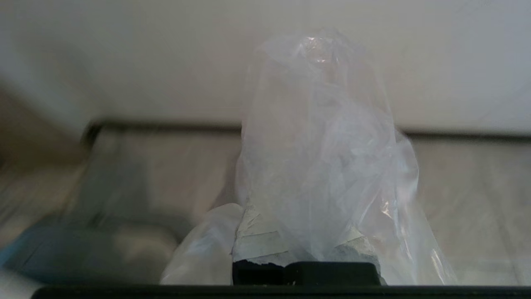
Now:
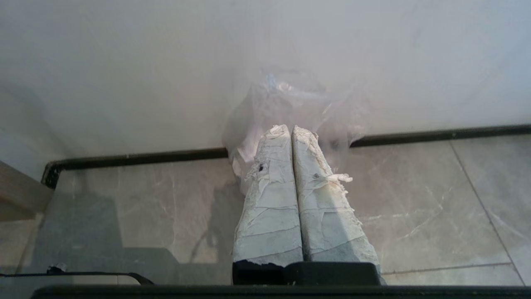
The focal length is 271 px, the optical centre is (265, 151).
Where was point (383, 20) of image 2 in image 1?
[424, 20]
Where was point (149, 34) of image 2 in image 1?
[193, 15]
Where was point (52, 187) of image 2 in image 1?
[90, 144]
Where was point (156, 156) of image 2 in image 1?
[185, 126]
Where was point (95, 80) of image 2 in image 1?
[138, 53]
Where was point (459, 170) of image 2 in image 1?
[479, 172]
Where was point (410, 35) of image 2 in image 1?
[451, 36]
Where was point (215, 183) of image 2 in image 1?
[237, 157]
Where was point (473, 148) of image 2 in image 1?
[499, 152]
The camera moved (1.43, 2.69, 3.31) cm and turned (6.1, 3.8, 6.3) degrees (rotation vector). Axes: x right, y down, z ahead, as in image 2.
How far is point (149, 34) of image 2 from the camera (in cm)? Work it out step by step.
Same point in image 1: (193, 15)
Lens distortion: small
Corrected for the turn = (193, 15) rotated by (-6.1, -3.8, -6.3) degrees = (164, 56)
Parallax in y = 56 - 34 = 22 px
Pixels from centre = 56 - 151 = -95 px
Depth = (focal length * move down - pixels from centre * move ahead) / parallax = (271 * 2.69 - (-95) * 3.31) / 22 = (728.99 - (-314.45)) / 22 = 1043.44 / 22 = 47.4 cm
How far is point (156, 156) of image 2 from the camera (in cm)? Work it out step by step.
Same point in image 1: (185, 126)
Lens distortion: small
Corrected for the turn = (185, 126) rotated by (-6.1, -3.8, -6.3) degrees = (165, 165)
Parallax in x = 165 - 156 = 9 px, too small to triangulate
Depth by eye: about 81.1 cm
